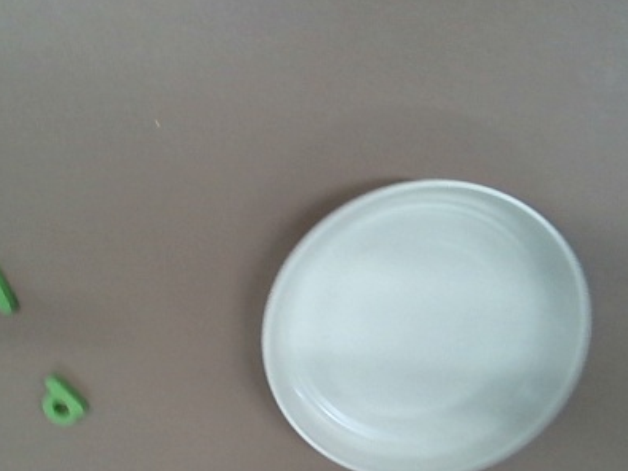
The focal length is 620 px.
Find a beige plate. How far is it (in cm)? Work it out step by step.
Location: (426, 328)
Edge pixels: (263, 331), (590, 331)
Span in the image = 590 - 263 = 327 px
Actual span ≈ 20.0 cm
Distance = focal length * actual span / span in the image = 620 * 20.0 / 327 = 37.9 cm
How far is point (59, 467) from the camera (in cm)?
43.7
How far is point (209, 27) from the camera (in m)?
0.334
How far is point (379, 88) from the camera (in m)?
0.347
